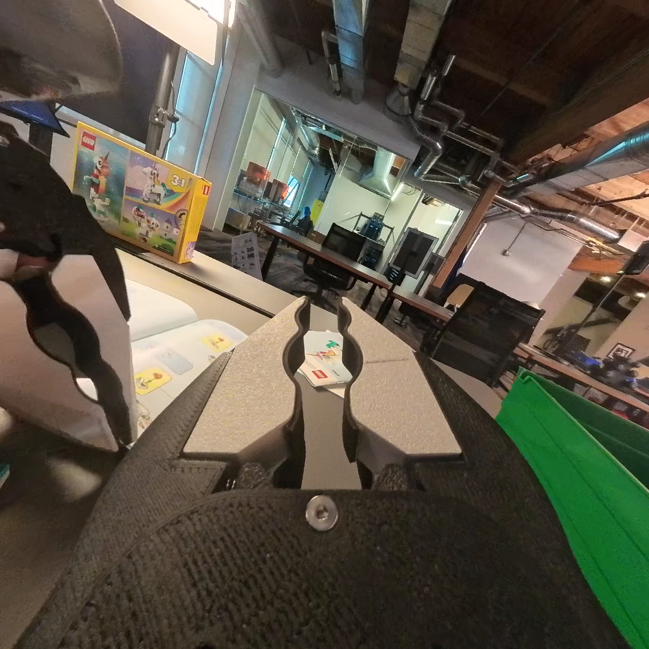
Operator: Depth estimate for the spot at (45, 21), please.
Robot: Looks like 0.2 ft.
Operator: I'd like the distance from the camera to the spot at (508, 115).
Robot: Maybe 12.8 ft.
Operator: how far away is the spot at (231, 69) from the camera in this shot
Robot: I'd estimate 14.1 ft.
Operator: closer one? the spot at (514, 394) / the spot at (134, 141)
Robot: Looks like the spot at (514, 394).
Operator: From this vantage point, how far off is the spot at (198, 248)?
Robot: Approximately 11.9 ft.
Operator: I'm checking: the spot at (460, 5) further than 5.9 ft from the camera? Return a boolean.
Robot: True
